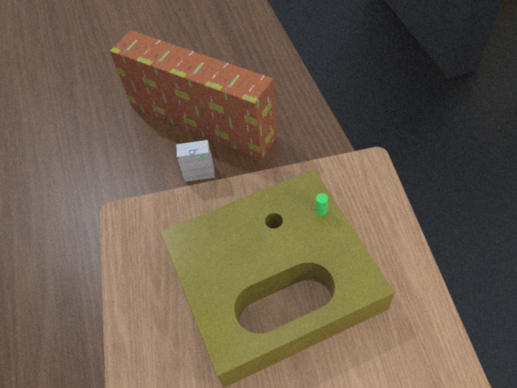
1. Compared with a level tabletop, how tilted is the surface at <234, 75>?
around 0°
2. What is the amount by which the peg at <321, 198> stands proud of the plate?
around 2.6 centimeters
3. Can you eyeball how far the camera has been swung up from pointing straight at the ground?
around 34°
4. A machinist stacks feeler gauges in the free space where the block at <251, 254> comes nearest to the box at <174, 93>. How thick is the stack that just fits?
around 7.3 centimeters
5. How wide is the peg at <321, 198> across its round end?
around 1.2 centimeters
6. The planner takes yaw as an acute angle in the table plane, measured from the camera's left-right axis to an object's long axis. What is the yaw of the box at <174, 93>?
around 29°
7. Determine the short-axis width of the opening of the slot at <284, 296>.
around 5.3 centimeters
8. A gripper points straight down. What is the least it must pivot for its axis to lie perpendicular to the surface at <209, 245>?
around 0°
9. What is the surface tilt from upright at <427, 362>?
around 90°
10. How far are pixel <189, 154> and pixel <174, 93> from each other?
around 9.2 centimeters
